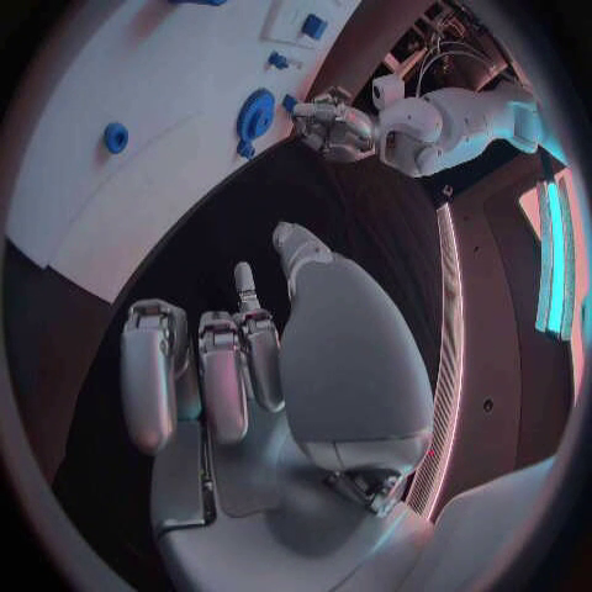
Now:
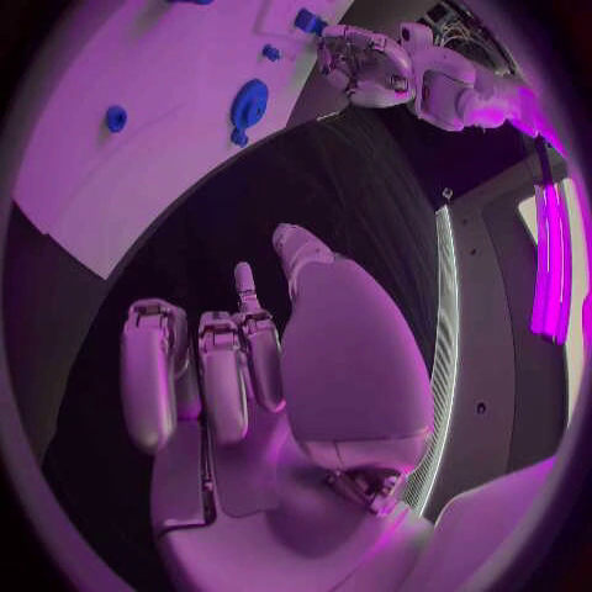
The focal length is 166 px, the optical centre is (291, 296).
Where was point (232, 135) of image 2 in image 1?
[238, 147]
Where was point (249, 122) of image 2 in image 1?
[256, 134]
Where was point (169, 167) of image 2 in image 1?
[176, 183]
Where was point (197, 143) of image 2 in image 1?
[204, 158]
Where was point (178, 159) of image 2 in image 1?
[184, 175]
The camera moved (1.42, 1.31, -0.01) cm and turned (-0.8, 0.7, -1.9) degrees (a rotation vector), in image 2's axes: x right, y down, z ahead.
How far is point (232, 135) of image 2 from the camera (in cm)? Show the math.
Same point in image 1: (238, 147)
Lens distortion: too large to triangulate
Estimated depth ≈ 18.4 cm
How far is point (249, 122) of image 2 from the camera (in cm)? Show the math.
Same point in image 1: (256, 134)
Lens distortion: too large to triangulate
Estimated depth ≈ 16.9 cm
